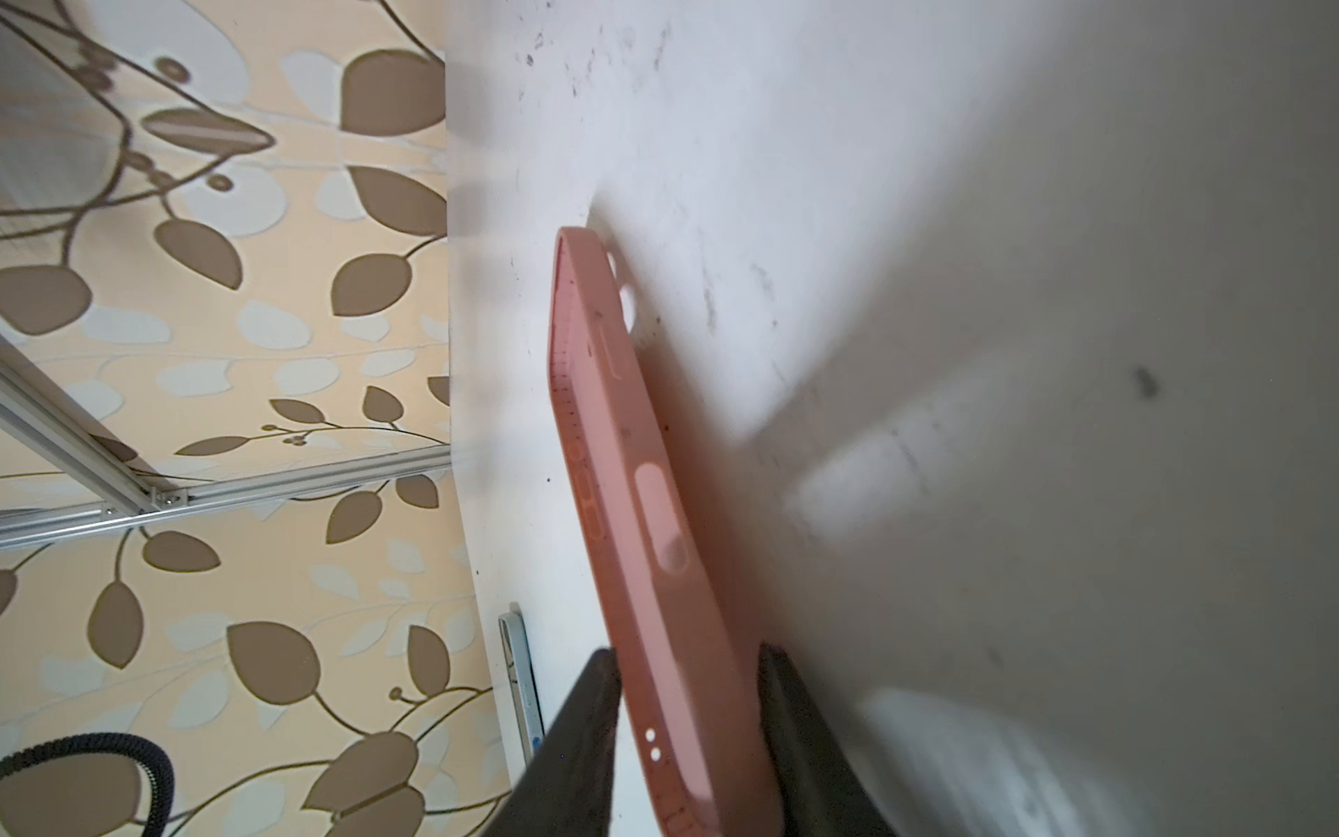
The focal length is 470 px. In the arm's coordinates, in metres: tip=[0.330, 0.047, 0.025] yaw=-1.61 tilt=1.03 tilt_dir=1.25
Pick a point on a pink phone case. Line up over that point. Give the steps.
Pink phone case: at (685, 684)
Where the gripper would land: (753, 643)
Error right in the picture ≈ 0.013 m (measured in the arm's xy plane; from this camera angle, the point appears left of the landing spot)
Error up in the picture ≈ 0.012 m (measured in the arm's xy plane; from this camera angle, the point appears below the landing spot)
Picture right, in the arm's axes = (cos(yaw), sin(yaw)) = (cos(-1.61), sin(-1.61)) = (-0.039, -0.999)
Picture up, in the arm's axes = (-sin(yaw), cos(yaw)) = (0.999, -0.039)
Move = error right · picture right + error up · picture up = 0.013 · (-0.039, -0.999) + 0.012 · (0.999, -0.039) = (0.011, -0.013) m
Goal = tip + move = (0.330, 0.047) + (0.011, -0.013) = (0.341, 0.034) m
Distance to move = √(0.011² + (-0.013)²) = 0.017 m
Lined up before moving (within 0.02 m)? 0.017 < 0.02, so yes
